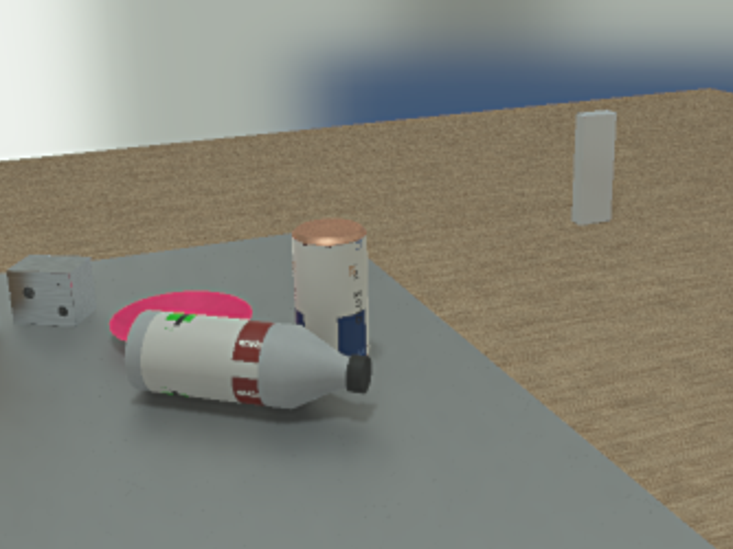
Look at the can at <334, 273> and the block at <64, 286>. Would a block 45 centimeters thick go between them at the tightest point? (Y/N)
N.

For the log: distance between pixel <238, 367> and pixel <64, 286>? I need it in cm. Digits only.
27

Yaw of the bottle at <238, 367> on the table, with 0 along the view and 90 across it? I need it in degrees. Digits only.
73

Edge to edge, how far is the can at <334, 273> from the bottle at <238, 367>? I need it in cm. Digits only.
3

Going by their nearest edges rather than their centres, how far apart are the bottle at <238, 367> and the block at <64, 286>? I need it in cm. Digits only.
15

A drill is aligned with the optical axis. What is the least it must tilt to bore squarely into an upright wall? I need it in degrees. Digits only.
21

